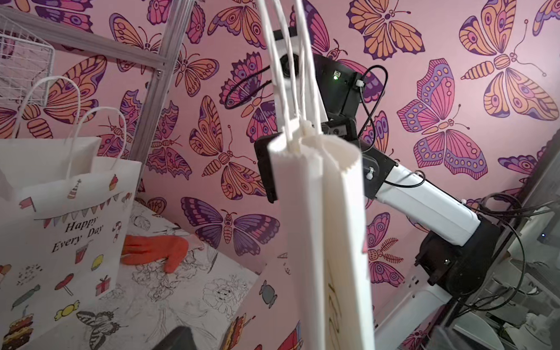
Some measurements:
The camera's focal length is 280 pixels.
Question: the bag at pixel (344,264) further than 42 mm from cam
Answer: yes

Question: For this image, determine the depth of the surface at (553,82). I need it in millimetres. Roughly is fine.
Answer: 566

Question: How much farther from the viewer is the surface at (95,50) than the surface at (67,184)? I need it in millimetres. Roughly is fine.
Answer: 224

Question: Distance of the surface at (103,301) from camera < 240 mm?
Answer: no

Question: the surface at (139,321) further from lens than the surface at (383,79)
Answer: no

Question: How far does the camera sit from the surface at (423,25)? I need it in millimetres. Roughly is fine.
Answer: 638

